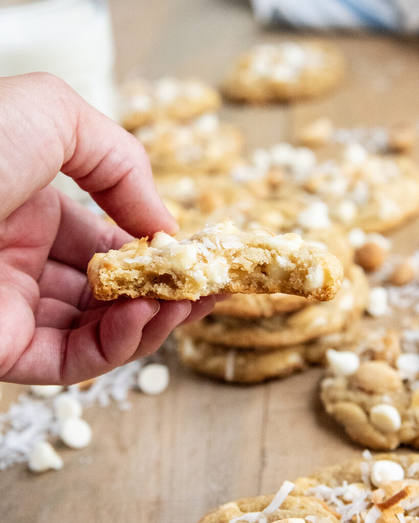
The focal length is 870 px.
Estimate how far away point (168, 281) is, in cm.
23.5
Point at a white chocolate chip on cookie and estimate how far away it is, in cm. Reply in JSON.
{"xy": [386, 472], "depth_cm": 25.6}
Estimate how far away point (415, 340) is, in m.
0.30
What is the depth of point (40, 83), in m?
0.23
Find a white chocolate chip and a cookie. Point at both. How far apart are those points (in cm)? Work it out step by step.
White chocolate chip: at (44, 458), depth ≈ 27.8 cm
Cookie: at (215, 265), depth ≈ 23.2 cm
Difference in the image plane ≈ 8.2 cm
Depth difference = 27.8 − 23.2 = 4.6 cm
Distance = √(difference in the image plane² + depth difference²) = √(8.2² + 4.6²) = 9.4 cm
